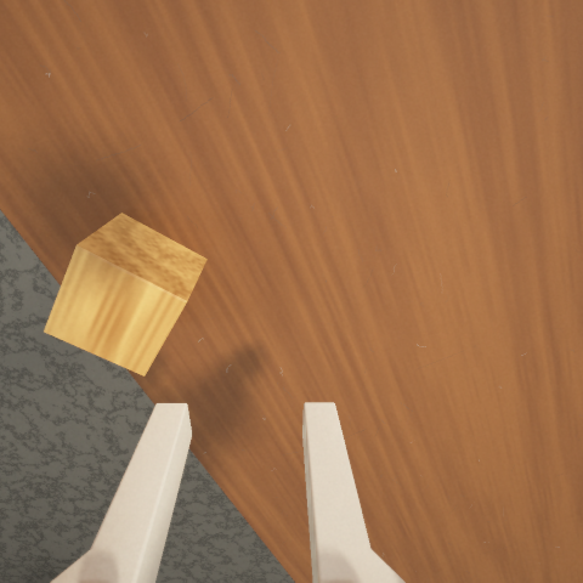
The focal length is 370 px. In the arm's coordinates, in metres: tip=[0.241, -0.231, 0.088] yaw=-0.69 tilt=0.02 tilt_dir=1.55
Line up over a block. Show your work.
Block: at (124, 293)
Where the gripper would land: (258, 318)
Offset right in the image ~ -0.040 m
Offset up in the image ~ 0.032 m
Image right, in the arm's axes = (cos(yaw), sin(yaw)) = (cos(-0.69), sin(-0.69)) = (0.771, -0.637)
Image up, in the arm's axes = (-sin(yaw), cos(yaw)) = (0.637, 0.771)
Move = offset right * image right + offset up * image up = -0.040 * (0.771, -0.637) + 0.032 * (0.637, 0.771) = (-0.010, 0.050) m
Goal = tip + move = (0.241, -0.231) + (-0.010, 0.050) = (0.231, -0.181) m
Distance to move = sqrt((-0.010)**2 + 0.050**2) = 0.051 m
Lined up to begin with (within 0.02 m)? 0.051 >= 0.02, so no
